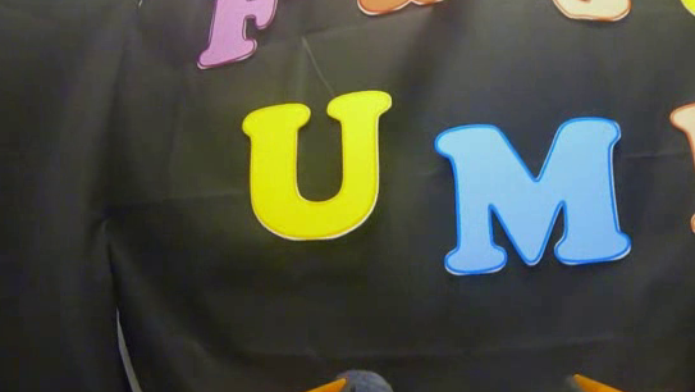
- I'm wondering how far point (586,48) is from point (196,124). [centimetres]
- Around 82.8 centimetres.
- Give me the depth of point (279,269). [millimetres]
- Around 804 millimetres.
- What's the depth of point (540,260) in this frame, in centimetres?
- Around 63.1 centimetres.
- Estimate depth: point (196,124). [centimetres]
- Around 91.3 centimetres.
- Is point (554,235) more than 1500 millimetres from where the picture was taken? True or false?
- False.
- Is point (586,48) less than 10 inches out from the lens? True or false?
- False.
